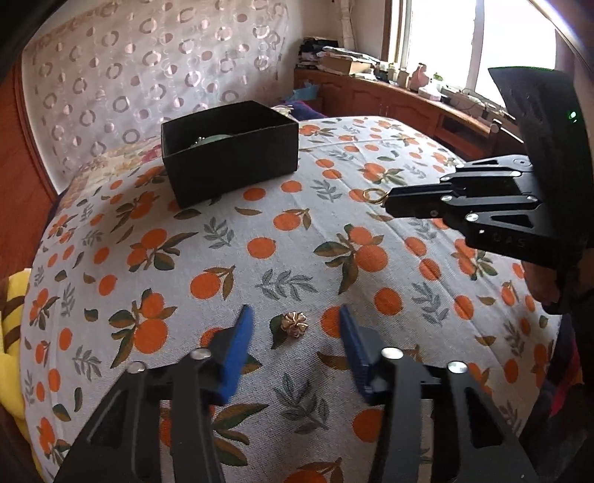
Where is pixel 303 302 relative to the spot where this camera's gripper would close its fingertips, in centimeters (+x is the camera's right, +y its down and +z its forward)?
(0.5, -0.4, 0.9)

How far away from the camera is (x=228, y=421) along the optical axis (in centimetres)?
9.2

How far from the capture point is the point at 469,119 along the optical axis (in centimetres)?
81.5

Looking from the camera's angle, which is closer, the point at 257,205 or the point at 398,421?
the point at 398,421

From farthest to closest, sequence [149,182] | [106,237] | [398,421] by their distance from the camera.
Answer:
1. [149,182]
2. [106,237]
3. [398,421]

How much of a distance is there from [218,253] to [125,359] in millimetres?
104

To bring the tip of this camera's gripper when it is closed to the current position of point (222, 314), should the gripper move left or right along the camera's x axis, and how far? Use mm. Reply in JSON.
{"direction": "left", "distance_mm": 45}

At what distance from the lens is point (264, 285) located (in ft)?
0.481

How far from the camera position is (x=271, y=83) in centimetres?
169.3

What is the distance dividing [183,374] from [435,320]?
15.0 centimetres

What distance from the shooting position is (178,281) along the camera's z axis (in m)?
0.146

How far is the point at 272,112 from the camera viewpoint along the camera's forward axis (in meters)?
0.222

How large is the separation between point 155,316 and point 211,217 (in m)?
0.097

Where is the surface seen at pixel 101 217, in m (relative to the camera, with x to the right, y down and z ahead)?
(-0.226, -0.041, 0.190)

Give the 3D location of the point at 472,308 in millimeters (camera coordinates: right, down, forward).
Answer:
(136, 43, 134)

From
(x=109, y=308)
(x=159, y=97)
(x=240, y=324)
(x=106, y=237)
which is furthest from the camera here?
(x=159, y=97)

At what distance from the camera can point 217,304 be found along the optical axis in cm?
13.7

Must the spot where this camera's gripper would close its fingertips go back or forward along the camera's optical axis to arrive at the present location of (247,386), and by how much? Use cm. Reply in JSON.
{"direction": "back", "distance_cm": 2.5}

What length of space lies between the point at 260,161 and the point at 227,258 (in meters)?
0.099

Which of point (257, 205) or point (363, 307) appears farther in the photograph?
point (257, 205)

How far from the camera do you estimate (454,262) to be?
16.3 centimetres

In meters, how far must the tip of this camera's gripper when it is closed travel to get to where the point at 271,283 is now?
0.028

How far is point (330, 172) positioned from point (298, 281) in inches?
5.51

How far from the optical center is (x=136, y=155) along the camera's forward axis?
0.881 metres

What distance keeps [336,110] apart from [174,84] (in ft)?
4.500

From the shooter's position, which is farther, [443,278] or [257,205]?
[257,205]

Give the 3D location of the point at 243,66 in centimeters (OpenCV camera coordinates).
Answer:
(-46.1, -162.8, 146.0)
